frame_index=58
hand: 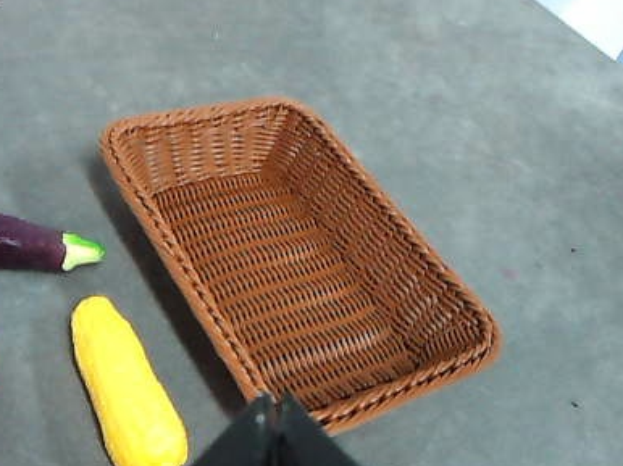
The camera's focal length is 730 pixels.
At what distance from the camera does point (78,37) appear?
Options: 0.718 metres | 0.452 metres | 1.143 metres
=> 0.718 metres
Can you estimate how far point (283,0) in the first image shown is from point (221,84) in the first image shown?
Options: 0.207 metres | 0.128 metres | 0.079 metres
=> 0.207 metres
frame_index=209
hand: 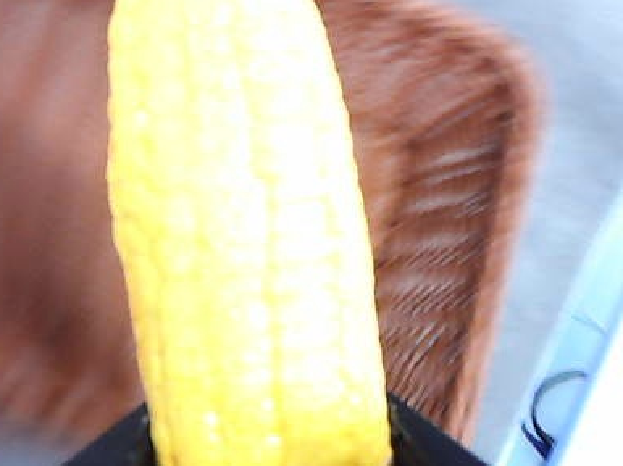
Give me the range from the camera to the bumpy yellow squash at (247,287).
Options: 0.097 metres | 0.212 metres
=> 0.097 metres
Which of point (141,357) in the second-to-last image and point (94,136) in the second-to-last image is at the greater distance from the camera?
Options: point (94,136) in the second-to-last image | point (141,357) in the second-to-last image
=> point (94,136) in the second-to-last image
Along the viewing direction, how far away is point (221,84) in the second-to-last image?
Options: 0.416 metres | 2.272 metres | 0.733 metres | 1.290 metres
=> 0.733 metres
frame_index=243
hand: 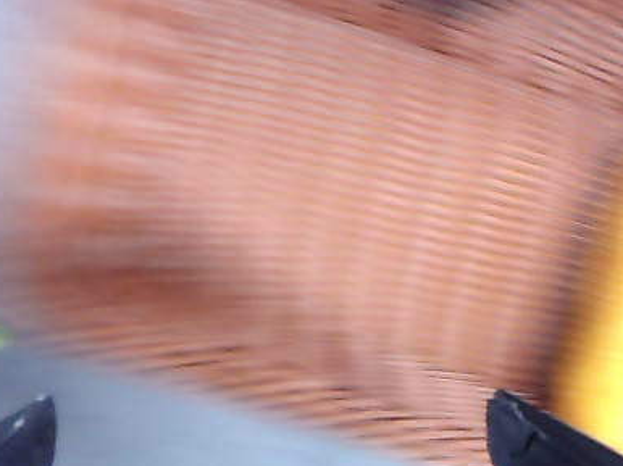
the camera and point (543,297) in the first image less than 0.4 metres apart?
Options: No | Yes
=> No
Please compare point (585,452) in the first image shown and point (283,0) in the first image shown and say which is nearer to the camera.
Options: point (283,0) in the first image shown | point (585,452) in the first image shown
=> point (585,452) in the first image shown
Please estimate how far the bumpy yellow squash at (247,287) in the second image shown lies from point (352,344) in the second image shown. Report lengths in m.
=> 0.018 metres.
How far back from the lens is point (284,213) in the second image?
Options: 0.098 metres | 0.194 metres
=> 0.098 metres
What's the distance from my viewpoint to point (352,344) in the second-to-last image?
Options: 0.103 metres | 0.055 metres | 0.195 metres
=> 0.103 metres
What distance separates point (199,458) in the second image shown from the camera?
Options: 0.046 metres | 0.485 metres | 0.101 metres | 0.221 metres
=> 0.101 metres
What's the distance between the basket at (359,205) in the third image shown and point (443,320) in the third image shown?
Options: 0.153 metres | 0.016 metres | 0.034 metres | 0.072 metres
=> 0.072 metres
